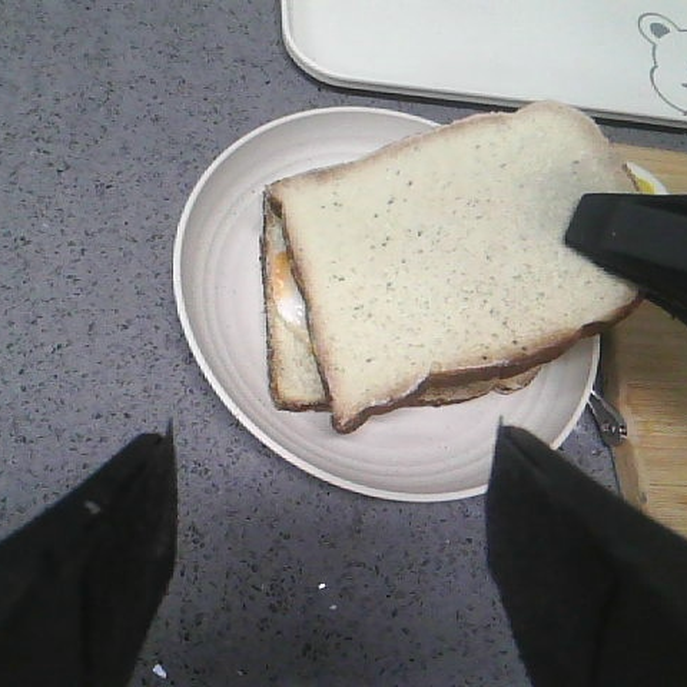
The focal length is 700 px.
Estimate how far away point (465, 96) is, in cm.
41.0
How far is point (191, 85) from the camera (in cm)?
37.4
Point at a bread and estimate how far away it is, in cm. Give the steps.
Location: (435, 271)
Edge pixels: (425, 133), (507, 377)
Span in pixels = √((507 - 425)² + (377 - 133)²) = 257 px
Physical span ≈ 10.8 cm
Depth = focal length · physical span / span in pixels = 700 · 10.8 / 257 = 29.4 cm
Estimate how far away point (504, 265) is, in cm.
27.8
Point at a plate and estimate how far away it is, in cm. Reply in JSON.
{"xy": [410, 454], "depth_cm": 30.4}
